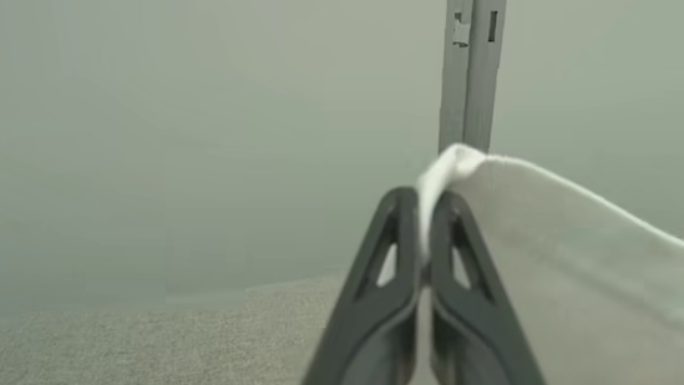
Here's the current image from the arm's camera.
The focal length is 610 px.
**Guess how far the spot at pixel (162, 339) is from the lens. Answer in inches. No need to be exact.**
14 in from the camera.

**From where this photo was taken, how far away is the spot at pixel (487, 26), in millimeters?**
628 mm from the camera.

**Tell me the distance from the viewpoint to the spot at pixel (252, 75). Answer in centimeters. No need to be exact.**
Close to 57 cm.

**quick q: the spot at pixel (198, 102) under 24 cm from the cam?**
Nope

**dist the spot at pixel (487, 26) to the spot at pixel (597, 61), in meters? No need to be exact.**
roughly 0.15 m

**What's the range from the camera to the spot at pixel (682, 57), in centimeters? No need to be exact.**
I'd say 68 cm.

